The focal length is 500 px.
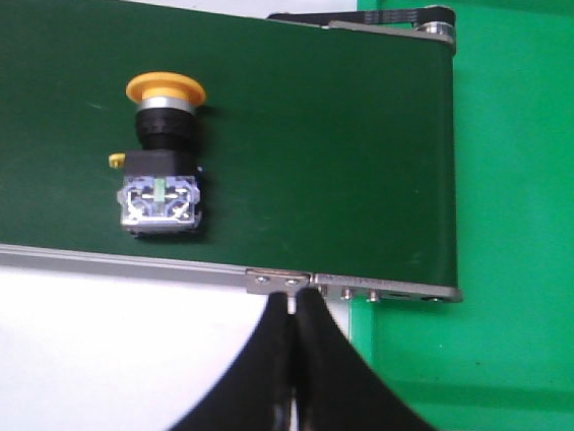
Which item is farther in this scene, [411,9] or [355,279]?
[411,9]

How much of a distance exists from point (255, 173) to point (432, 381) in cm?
16.7

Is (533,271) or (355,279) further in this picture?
(533,271)

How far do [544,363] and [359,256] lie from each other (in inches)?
6.07

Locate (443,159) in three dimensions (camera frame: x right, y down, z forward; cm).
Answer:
(8.7, -3.2, 27.8)

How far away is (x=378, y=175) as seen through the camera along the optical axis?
27.2 centimetres

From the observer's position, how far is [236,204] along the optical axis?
0.26m

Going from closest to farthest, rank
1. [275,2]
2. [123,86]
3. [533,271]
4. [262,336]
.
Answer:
[262,336] < [123,86] < [533,271] < [275,2]

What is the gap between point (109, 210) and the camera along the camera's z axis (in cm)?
25.4

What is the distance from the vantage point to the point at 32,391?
29.3 centimetres

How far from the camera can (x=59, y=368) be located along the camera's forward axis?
0.30 metres

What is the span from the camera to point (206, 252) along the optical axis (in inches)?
9.96

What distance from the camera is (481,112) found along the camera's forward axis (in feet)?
1.20

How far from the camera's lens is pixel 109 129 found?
0.870 ft

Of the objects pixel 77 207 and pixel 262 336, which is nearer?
pixel 262 336

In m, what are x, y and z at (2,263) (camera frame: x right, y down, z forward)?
(-0.164, 0.028, 0.295)

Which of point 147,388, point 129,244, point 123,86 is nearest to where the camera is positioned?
point 129,244

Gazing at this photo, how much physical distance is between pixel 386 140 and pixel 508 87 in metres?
0.16

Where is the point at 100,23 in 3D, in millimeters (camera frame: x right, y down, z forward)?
(-105, -108, 280)

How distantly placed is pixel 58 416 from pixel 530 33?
0.42m

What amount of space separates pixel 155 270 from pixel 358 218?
108 millimetres

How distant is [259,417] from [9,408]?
0.28 m

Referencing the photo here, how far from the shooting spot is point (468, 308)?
323 millimetres
